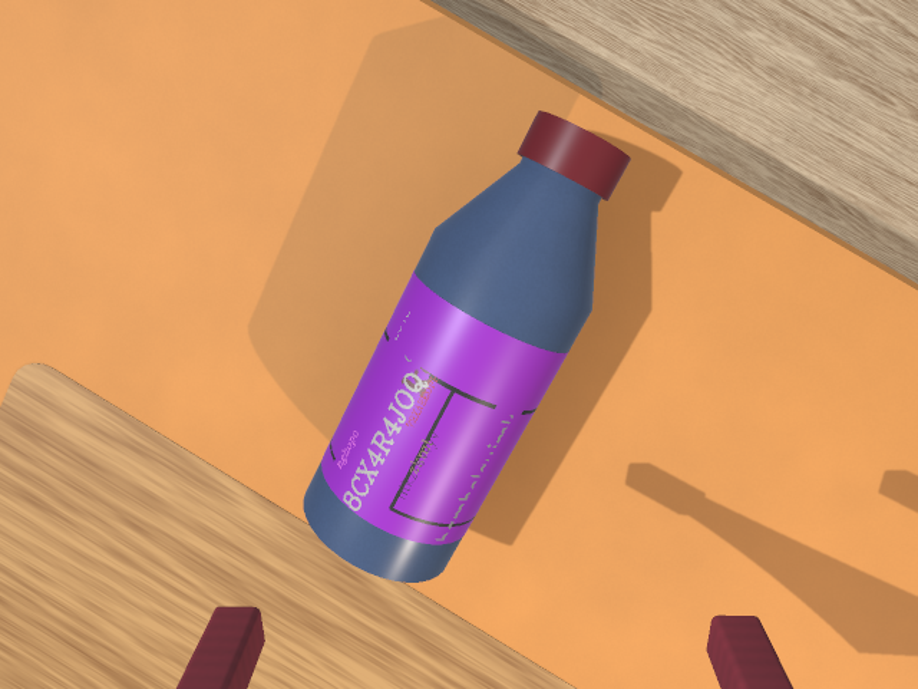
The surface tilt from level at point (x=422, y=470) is 9 degrees.
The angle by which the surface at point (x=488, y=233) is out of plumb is 53 degrees.
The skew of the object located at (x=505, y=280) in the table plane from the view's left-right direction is 63 degrees.
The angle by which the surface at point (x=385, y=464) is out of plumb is 76 degrees.
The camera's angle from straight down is 14 degrees.
